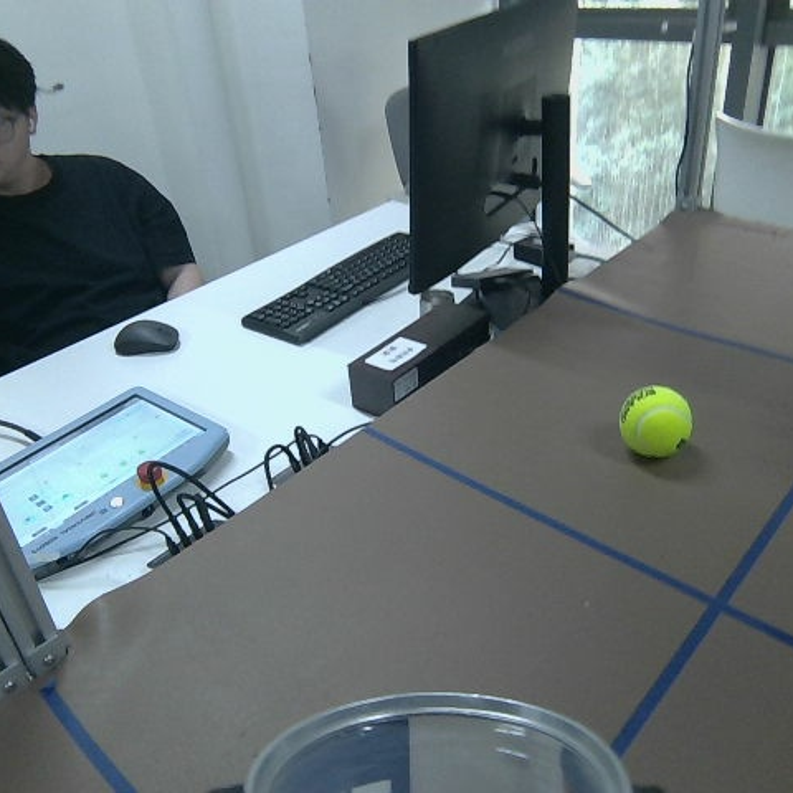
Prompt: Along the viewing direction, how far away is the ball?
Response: 73.2 centimetres

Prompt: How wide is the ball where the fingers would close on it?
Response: 6.5 centimetres

